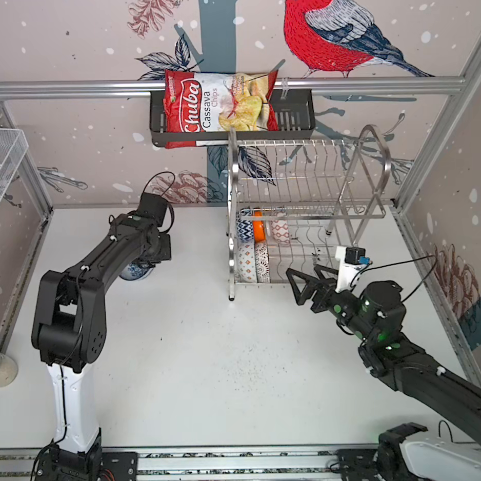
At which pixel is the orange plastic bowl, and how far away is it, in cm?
(259, 233), 101.3 cm
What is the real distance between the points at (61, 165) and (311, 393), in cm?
96.4
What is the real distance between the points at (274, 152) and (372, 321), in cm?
64.2
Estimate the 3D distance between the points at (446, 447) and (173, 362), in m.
0.55
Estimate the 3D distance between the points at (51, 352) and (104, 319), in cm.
8.6
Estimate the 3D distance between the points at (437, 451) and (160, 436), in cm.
51.5
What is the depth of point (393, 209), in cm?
126.2
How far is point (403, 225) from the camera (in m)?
1.25
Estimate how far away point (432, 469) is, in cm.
58.1
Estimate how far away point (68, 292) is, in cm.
57.8
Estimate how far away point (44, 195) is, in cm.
124.3
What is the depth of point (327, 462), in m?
0.77
